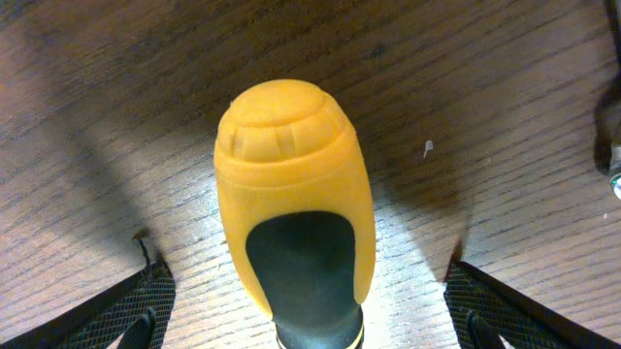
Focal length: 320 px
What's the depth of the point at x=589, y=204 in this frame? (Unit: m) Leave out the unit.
0.084
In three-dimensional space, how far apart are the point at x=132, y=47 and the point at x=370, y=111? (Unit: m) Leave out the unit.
0.052
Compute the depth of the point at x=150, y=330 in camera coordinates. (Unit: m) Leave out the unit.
0.084
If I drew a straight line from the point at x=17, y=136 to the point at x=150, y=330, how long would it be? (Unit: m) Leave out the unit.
0.059
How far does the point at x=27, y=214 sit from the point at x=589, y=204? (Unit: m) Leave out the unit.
0.153
